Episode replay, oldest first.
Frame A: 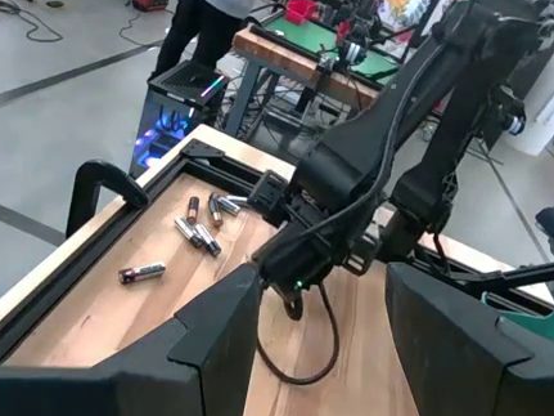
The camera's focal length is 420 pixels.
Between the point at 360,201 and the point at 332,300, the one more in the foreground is the point at 360,201.
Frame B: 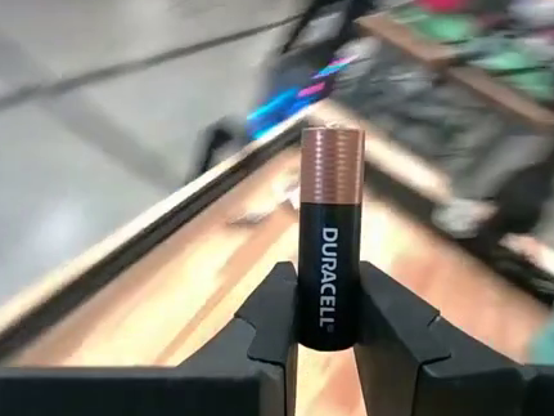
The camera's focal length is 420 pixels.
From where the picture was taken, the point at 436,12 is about 2044 mm away.
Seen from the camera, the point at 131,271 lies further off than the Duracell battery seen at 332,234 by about 351 mm.
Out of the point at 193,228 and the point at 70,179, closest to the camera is the point at 193,228.
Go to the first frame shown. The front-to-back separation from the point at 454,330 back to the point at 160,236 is 455 mm.
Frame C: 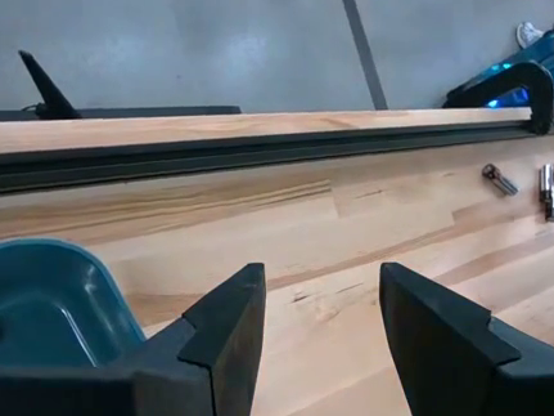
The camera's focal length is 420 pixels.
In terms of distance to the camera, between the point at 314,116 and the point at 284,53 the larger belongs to the point at 284,53.
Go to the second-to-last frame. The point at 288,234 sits 564 mm from the camera.
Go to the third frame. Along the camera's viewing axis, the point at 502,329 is 69 mm out.
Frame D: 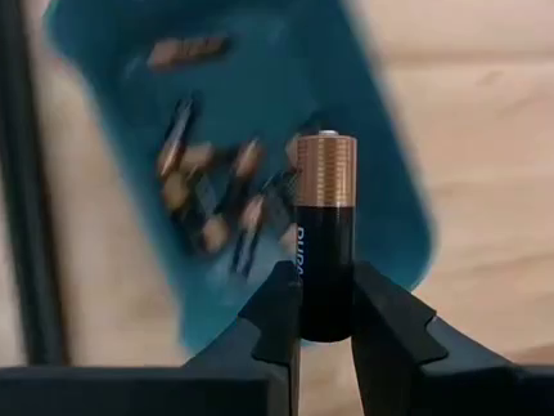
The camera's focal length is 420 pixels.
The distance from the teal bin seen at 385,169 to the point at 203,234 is 121 mm.
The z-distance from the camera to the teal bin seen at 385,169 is 241 mm.
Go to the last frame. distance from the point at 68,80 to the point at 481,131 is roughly 288 mm
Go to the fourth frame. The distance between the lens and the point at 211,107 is 276 mm.
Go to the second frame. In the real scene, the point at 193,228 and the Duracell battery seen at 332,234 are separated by 438 mm, point to point.
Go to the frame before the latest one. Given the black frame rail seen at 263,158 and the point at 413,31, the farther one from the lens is the point at 413,31.
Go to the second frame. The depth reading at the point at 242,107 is 2448 mm.
